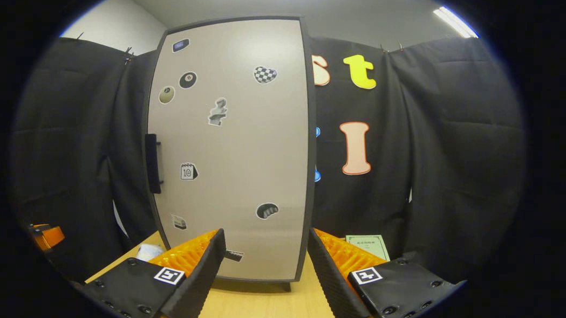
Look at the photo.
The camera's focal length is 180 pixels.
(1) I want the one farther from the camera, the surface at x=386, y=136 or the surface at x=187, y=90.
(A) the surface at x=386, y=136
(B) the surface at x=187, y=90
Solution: A
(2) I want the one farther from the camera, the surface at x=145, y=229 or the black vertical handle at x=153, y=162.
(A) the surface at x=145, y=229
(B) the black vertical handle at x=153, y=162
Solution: A
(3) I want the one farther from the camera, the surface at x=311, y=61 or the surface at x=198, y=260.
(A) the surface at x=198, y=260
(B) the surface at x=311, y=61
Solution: B
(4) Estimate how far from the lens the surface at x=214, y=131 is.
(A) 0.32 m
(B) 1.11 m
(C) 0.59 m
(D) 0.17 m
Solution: A
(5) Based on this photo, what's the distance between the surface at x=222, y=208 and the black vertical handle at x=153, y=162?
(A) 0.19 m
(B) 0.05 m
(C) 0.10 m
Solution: A
